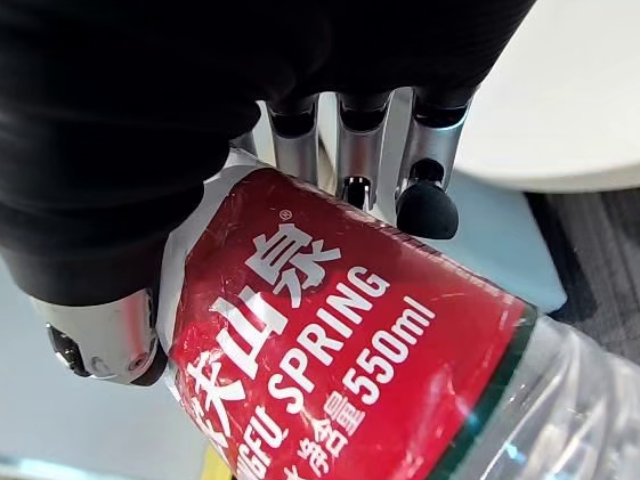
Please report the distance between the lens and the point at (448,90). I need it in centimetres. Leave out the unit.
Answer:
8.8
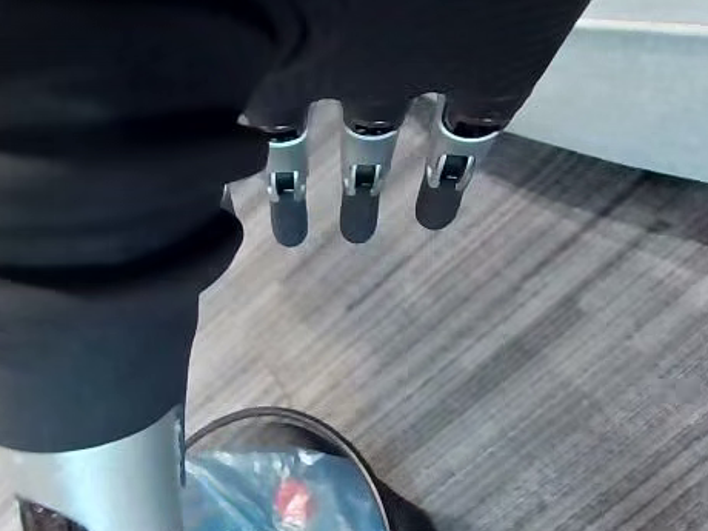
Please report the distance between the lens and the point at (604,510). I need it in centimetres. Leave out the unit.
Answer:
43.3
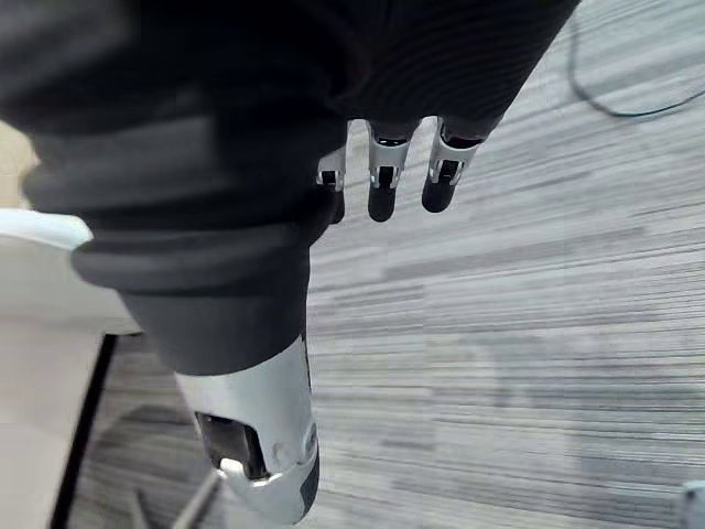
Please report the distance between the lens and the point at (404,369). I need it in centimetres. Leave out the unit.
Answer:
63.5
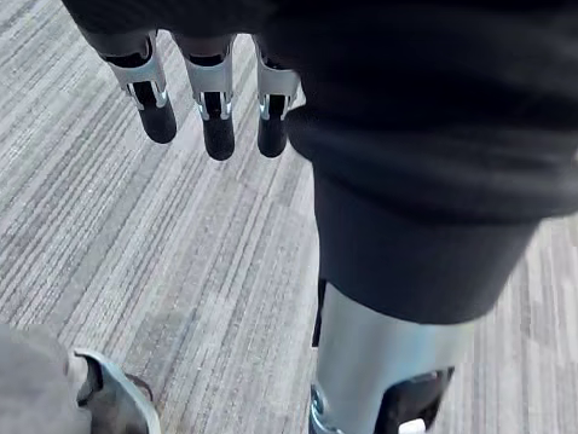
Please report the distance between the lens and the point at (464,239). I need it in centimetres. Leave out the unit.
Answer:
6.2
